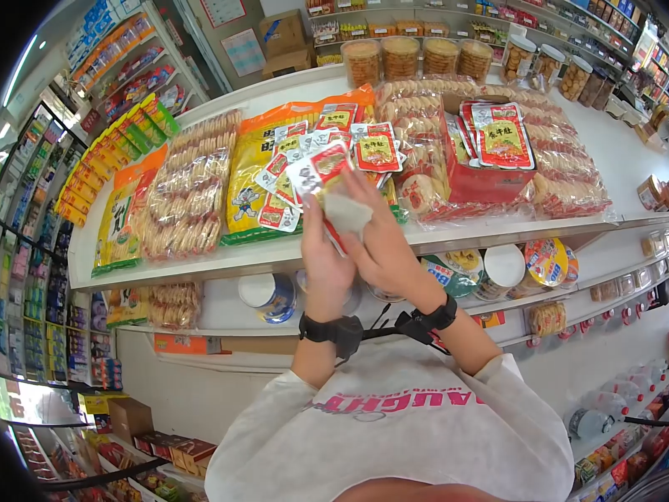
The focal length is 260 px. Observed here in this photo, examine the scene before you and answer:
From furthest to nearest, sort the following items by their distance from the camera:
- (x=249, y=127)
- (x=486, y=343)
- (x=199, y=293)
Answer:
(x=199, y=293)
(x=249, y=127)
(x=486, y=343)

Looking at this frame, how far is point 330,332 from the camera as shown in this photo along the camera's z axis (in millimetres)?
357

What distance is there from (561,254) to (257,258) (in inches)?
28.84

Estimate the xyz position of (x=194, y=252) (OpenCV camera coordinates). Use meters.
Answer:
(-0.312, 0.003, 0.513)

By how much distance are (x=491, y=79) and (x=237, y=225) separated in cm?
92.5

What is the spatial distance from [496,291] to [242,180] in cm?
64.4

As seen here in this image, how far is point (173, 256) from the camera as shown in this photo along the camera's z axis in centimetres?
52.3

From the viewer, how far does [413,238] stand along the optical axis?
44.7cm

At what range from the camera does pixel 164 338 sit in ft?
3.251

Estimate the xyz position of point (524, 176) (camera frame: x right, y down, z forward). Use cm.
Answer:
(28.4, -11.6, 29.9)

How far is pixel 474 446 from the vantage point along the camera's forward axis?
6.68 inches

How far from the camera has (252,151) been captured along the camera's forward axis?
57.3cm

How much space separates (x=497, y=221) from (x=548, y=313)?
0.804 m

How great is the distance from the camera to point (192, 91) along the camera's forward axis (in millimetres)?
1873

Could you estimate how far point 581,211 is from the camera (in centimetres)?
37.0

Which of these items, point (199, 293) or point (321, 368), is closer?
point (321, 368)

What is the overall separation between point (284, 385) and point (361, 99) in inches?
27.13

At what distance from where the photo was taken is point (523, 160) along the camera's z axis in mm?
287

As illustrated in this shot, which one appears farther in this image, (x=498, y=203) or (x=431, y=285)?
(x=498, y=203)

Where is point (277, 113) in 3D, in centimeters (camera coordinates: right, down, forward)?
(-16.7, -38.7, 64.0)

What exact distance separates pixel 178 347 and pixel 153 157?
833 millimetres

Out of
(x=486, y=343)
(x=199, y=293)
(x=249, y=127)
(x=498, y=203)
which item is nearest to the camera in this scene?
(x=486, y=343)
